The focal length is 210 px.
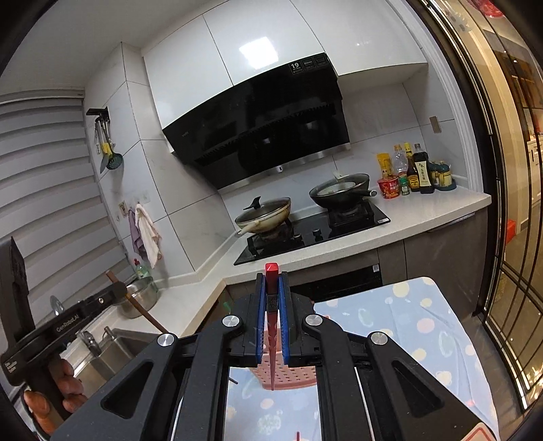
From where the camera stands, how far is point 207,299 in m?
0.771

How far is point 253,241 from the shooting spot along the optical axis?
3.792ft

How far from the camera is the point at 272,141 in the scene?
3.603 feet

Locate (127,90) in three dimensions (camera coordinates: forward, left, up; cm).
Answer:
(70.7, 74.6, 70.4)

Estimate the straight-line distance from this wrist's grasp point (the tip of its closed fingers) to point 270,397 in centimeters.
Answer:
39.5

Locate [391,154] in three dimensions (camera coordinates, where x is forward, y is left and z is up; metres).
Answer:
(1.112, -0.745, 0.461)

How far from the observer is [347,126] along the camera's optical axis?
1122mm

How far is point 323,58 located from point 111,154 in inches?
43.11

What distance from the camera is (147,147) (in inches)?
32.59

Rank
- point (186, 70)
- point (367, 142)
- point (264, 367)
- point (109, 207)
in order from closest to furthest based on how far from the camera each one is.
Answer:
point (264, 367)
point (186, 70)
point (109, 207)
point (367, 142)

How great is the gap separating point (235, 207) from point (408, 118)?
1.329 metres

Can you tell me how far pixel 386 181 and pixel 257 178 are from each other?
2.532ft

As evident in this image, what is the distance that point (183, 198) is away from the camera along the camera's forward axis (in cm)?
103.0

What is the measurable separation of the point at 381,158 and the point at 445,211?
57.8cm

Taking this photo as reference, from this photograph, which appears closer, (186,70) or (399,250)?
(399,250)

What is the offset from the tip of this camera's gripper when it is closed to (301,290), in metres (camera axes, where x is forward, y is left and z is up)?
(0.746, -0.123, -0.233)

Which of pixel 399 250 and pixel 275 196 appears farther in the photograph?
pixel 275 196

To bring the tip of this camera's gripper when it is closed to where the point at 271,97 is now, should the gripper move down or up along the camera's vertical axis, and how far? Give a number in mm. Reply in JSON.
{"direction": "up", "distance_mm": 621}

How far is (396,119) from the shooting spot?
3.381ft

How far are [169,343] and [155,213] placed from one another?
992 millimetres

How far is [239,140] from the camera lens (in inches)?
40.64

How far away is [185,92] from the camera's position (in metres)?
0.849

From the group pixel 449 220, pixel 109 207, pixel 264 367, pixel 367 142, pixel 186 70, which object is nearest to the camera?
pixel 264 367

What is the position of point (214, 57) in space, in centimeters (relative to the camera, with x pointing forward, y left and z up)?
(76.1, 28.9, 85.2)

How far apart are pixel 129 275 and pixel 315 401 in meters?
1.177

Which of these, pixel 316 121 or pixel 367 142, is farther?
pixel 367 142

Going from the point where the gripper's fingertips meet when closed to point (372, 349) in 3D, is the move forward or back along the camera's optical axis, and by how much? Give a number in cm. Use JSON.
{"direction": "back", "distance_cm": 7.2}
